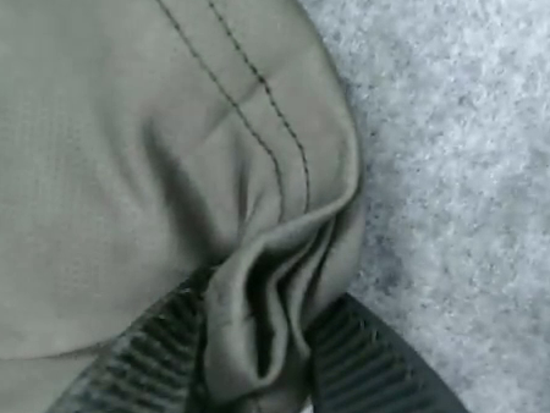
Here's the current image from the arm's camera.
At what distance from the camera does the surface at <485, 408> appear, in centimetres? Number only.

12.9

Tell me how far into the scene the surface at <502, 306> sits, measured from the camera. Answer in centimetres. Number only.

12.5

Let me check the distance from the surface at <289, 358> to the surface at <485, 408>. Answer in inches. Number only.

2.1

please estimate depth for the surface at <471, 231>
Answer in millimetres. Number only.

123

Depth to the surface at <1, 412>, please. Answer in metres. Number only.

0.131

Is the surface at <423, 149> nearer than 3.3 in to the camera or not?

no

